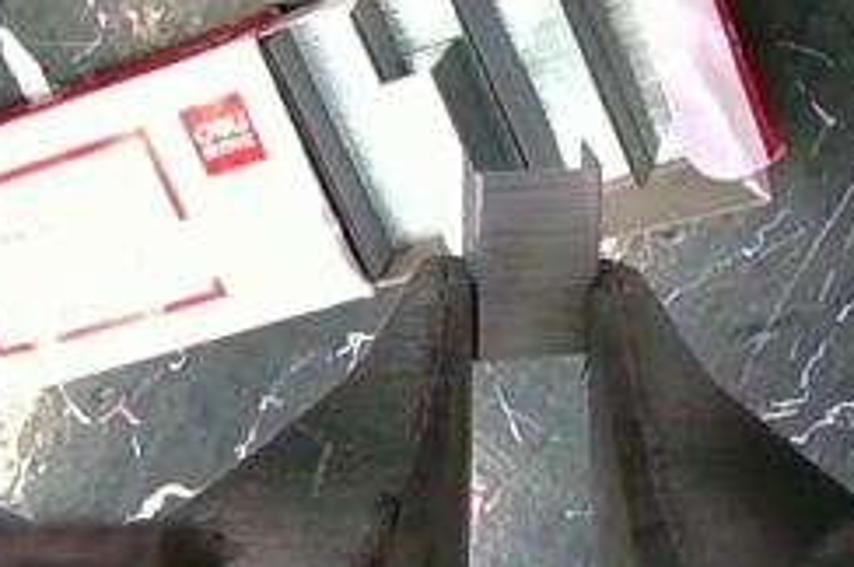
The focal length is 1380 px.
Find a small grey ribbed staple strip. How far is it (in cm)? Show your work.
Location: (530, 218)
Opposite edges: (533, 173), (533, 355)
Size in pixels = 355 - 173 = 182 px
Real size ≈ 1.8 cm
Distance from the camera = focal length · real size / size in pixels = 1380 · 1.8 / 182 = 13.6 cm
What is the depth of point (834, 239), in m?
0.182
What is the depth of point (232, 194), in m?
0.183
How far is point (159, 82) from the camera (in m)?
0.180
